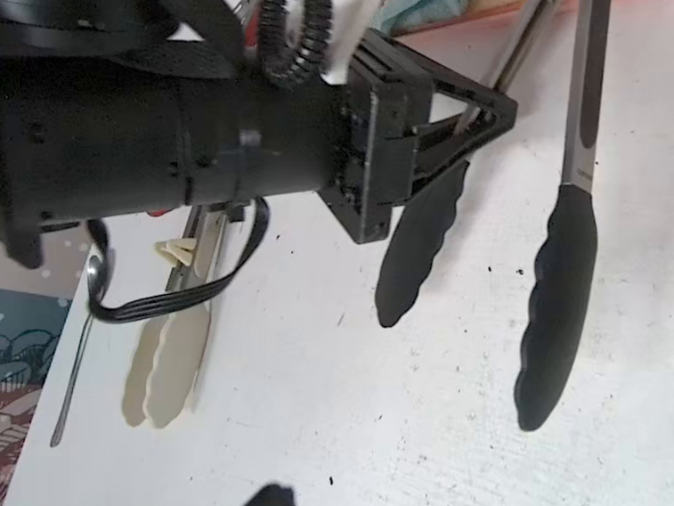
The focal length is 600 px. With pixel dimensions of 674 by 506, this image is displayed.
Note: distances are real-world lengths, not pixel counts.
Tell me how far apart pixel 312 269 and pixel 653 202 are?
0.844 ft

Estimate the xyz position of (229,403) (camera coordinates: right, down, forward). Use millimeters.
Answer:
(-67, 97, 494)

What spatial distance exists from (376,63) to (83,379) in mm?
531

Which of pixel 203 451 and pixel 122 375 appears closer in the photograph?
pixel 203 451

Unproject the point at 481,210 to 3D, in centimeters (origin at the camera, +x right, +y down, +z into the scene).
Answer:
(8.4, -2.3, 34.5)

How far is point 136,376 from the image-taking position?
1.776ft

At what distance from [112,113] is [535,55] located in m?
0.23

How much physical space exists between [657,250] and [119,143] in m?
0.22

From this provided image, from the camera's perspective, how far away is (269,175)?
0.25 metres

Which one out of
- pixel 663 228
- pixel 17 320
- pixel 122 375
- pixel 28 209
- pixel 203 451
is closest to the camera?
pixel 28 209

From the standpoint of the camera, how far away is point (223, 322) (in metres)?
0.53

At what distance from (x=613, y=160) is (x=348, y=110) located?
5.43 inches

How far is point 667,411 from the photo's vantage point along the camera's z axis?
0.24m

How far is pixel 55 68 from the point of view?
21.3 centimetres

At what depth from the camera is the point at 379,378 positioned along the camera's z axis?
0.38 metres

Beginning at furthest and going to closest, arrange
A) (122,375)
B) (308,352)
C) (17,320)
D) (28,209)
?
(17,320)
(122,375)
(308,352)
(28,209)

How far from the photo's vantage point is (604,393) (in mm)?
261

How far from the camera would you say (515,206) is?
0.33 m

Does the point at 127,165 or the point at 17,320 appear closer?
the point at 127,165

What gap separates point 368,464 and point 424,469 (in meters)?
0.04

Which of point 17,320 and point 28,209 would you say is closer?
point 28,209

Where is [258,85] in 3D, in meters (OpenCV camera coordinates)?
(-0.026, -0.059, 0.237)

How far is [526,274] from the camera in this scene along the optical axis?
0.31m
